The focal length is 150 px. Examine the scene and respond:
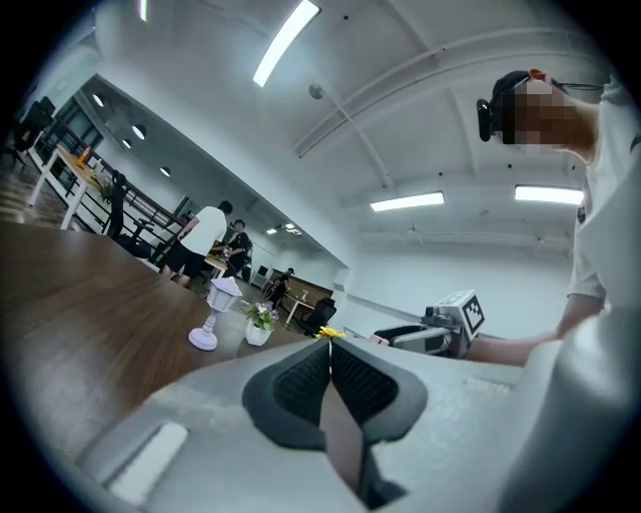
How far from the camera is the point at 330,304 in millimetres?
3379

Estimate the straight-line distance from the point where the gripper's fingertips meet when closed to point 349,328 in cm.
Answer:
363.8

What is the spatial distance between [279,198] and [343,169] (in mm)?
1443

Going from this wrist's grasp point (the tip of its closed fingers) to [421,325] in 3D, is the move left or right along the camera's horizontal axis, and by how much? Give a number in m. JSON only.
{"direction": "right", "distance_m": 0.177}

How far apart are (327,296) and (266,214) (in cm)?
376.2

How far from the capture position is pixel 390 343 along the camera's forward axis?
0.193 metres

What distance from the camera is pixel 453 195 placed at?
6.284 ft

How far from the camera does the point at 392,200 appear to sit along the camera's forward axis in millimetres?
2231

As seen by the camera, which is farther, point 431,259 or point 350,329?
point 350,329

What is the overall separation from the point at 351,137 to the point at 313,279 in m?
4.007

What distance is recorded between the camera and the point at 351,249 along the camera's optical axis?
4.132 m

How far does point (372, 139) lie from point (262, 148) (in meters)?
2.067

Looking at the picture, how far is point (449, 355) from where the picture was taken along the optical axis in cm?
18.2

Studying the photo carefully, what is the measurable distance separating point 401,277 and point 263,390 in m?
3.480

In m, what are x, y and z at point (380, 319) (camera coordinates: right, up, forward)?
(1.171, -1.250, 2.987)

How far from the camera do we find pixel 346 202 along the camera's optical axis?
3.636 m

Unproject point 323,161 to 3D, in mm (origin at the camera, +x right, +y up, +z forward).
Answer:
(-41, 2107, 2883)

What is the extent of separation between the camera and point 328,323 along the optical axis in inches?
148.77

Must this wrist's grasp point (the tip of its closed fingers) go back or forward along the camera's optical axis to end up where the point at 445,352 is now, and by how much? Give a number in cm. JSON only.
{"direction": "forward", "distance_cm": 7.5}

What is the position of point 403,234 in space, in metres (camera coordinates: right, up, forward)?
(1.799, 0.587, 3.225)

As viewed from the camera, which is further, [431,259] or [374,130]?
[431,259]

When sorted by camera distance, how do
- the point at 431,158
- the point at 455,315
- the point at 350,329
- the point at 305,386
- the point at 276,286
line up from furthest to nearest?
1. the point at 276,286
2. the point at 350,329
3. the point at 431,158
4. the point at 455,315
5. the point at 305,386

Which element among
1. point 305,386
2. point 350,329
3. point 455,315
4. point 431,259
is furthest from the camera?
point 350,329

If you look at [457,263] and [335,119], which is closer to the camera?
[335,119]

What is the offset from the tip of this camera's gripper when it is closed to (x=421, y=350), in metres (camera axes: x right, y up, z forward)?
(0.128, -0.074, 0.064)

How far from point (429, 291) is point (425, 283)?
0.622 feet

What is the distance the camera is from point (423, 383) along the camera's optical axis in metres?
0.040
